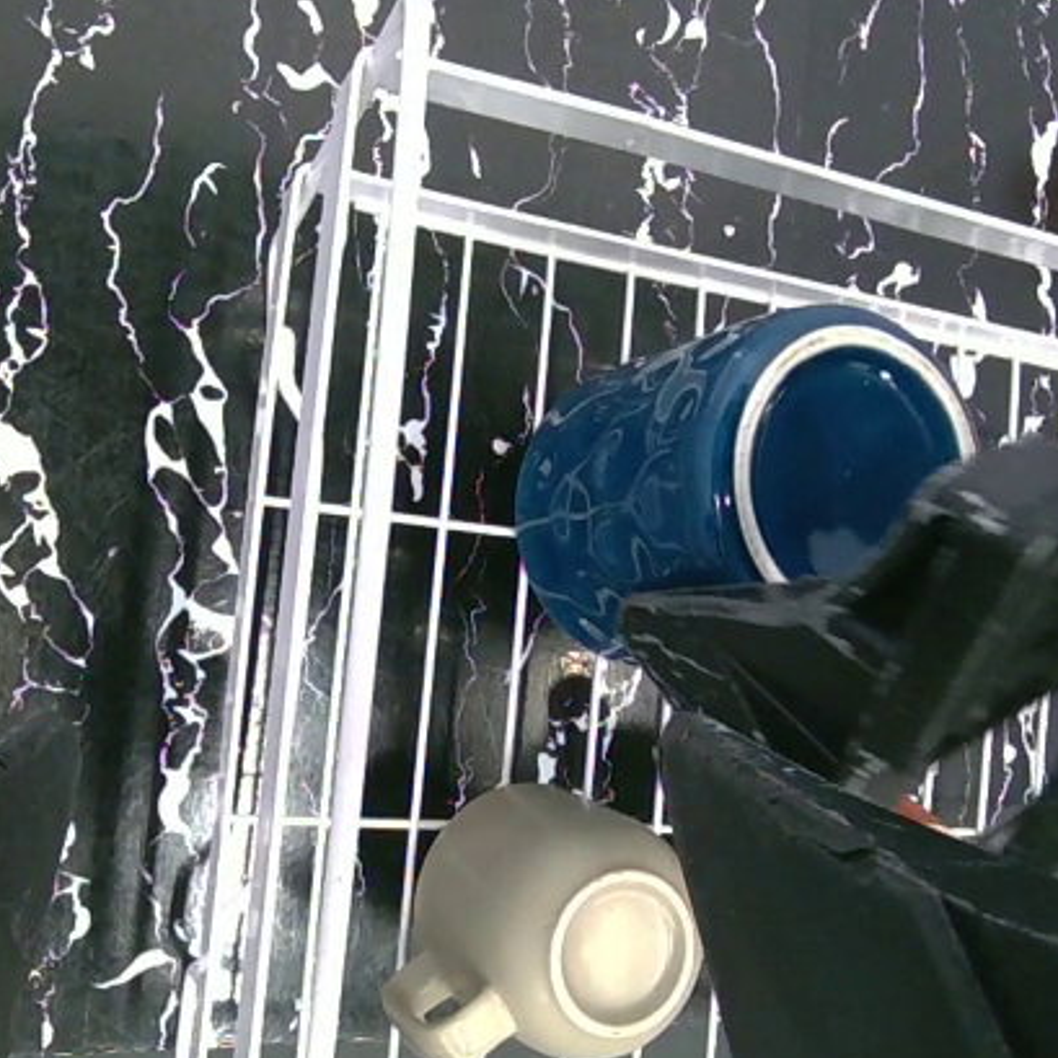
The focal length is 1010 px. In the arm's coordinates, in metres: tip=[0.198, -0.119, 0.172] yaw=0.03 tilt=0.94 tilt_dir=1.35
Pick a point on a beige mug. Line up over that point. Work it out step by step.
Beige mug: at (552, 914)
Going straight down, the gripper lands at: (327, 724)
Error right in the picture ≈ 0.067 m
Error up in the picture ≈ -0.048 m
Picture right, in the arm's axes = (cos(yaw), sin(yaw)) = (cos(0.03), sin(0.03)) = (1.000, 0.030)
Picture up, in the arm's axes = (-sin(yaw), cos(yaw)) = (-0.030, 1.000)
Move = error right * picture right + error up * picture up = 0.067 * (1.000, 0.030) + (-0.048) * (-0.030, 1.000) = (0.068, -0.046) m
Goal = tip + move = (0.198, -0.119) + (0.068, -0.046) = (0.266, -0.165) m
Length of the move = sqrt(0.068^2 + (-0.046)^2) = 0.082 m
Lined up before moving (within 0.02 m)? 0.082 >= 0.02, so no
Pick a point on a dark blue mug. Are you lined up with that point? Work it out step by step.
Dark blue mug: at (759, 453)
Going straight down, the gripper lands at: (327, 724)
Error right in the picture ≈ 0.103 m
Error up in the picture ≈ 0.057 m
Picture right, in the arm's axes = (cos(yaw), sin(yaw)) = (cos(0.03), sin(0.03)) = (1.000, 0.030)
Picture up, in the arm's axes = (-sin(yaw), cos(yaw)) = (-0.030, 1.000)
Move = error right * picture right + error up * picture up = 0.103 * (1.000, 0.030) + 0.057 * (-0.030, 1.000) = (0.101, 0.060) m
Goal = tip + move = (0.198, -0.119) + (0.101, 0.060) = (0.299, -0.059) m
Length of the move = sqrt(0.101^2 + 0.060^2) = 0.117 m
Lined up (within 0.02 m)? 0.117 >= 0.02, so no
